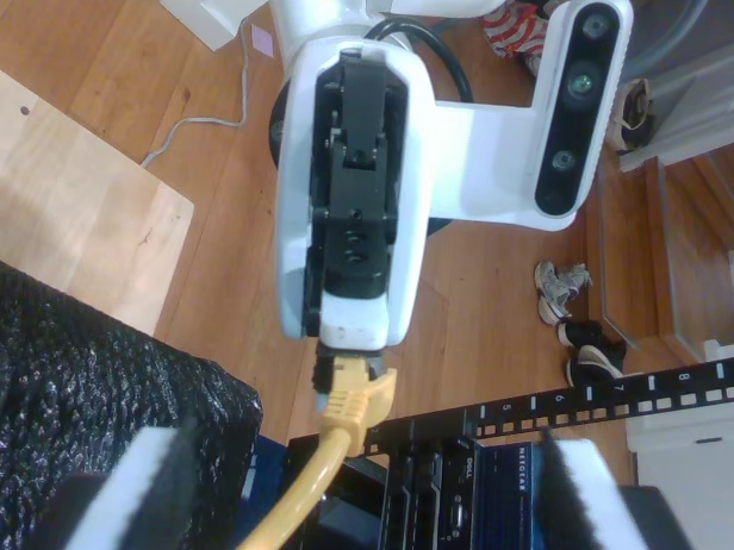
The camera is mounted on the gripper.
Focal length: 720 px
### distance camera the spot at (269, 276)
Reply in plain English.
The depth is 214 cm.

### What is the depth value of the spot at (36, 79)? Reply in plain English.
Close to 173 cm.

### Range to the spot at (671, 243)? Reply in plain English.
The depth is 420 cm.

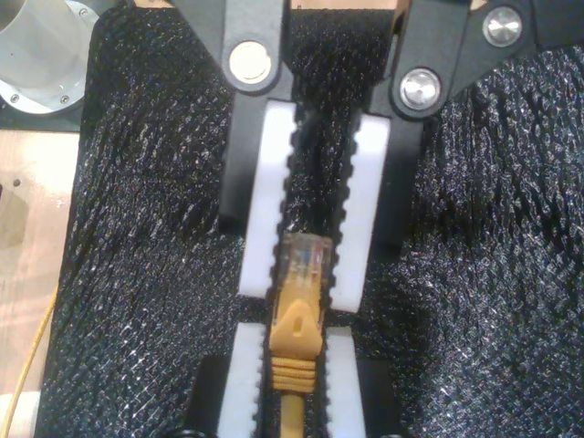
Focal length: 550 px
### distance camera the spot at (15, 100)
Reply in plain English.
The depth is 57 cm.

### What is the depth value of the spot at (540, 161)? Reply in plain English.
Close to 40 cm.

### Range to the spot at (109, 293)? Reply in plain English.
The depth is 44 cm.

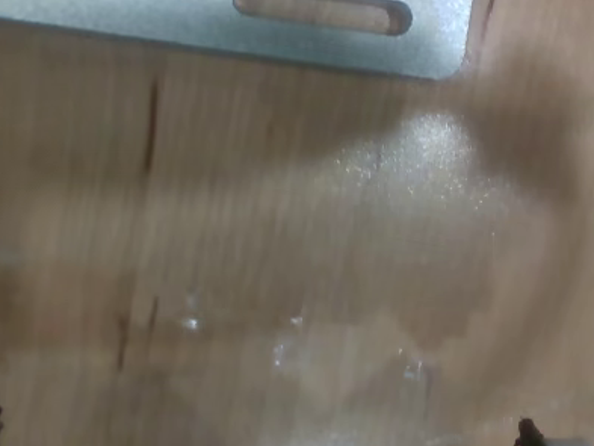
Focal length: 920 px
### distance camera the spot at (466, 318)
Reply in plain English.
The depth is 19 cm.

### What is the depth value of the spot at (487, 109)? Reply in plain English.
Close to 18 cm.

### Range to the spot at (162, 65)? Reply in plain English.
The depth is 17 cm.

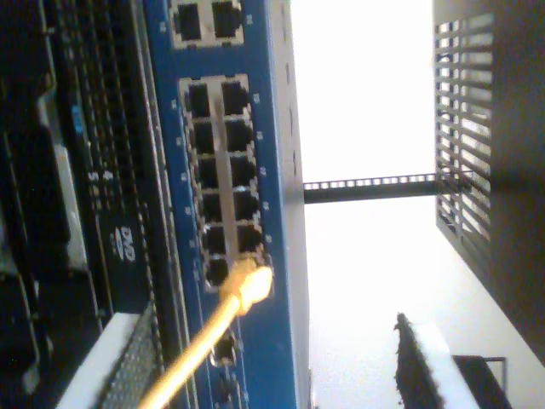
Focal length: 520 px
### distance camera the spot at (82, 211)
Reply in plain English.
The depth is 20 cm.

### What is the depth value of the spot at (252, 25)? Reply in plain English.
Close to 19 cm.

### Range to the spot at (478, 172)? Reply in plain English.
The depth is 45 cm.

